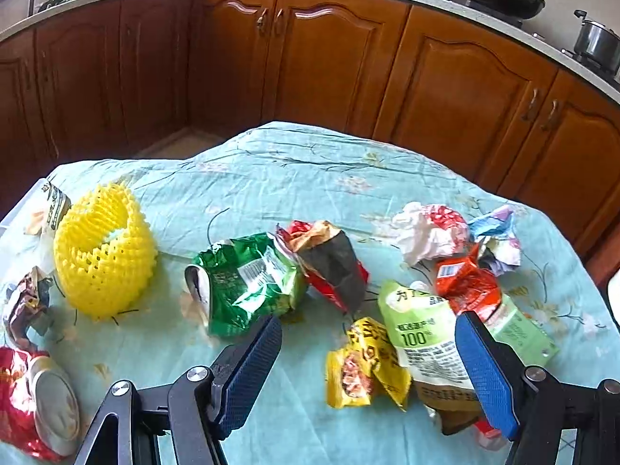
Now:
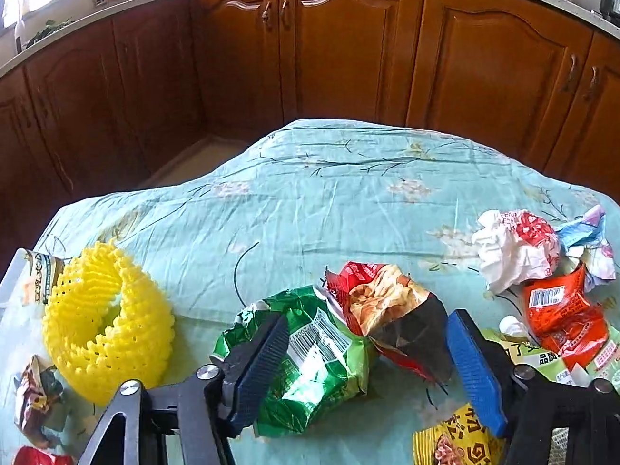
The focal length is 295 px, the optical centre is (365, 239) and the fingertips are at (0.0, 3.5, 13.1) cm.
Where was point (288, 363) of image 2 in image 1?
[240, 283]
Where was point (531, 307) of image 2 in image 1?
[438, 278]
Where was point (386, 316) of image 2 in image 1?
[310, 242]
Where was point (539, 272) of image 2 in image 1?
[446, 249]
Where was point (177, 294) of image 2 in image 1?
[161, 237]
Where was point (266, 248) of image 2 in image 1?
[235, 212]
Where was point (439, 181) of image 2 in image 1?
[383, 183]
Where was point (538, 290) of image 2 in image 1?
[446, 265]
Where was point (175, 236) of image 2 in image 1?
[164, 196]
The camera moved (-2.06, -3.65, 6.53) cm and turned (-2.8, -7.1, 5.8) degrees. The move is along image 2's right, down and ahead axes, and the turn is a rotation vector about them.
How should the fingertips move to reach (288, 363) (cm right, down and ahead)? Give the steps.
In image 1: (240, 283)
Lens distortion: too large to triangulate
Estimated depth ≈ 13.9 cm
Right of the camera ≈ -4.0 cm
Down from the camera ≈ 6.5 cm
From the fingertips = (right, down, depth) - fingertips = (-4.0, 6.5, 13.9) - (0.0, 3.5, 13.1) = (-4.0, 3.0, 0.8) cm
Between the fingers? no
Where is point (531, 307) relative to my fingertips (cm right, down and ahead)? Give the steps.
In image 1: (438, 278)
Lens distortion: too large to triangulate
Estimated depth ≈ 18.8 cm
Right of the camera ≈ 12.2 cm
Down from the camera ≈ 5.1 cm
From the fingertips = (right, down, depth) - fingertips = (12.2, 5.1, 18.8) - (0.0, 3.5, 13.1) = (12.2, 1.6, 5.7) cm
Between the fingers? no
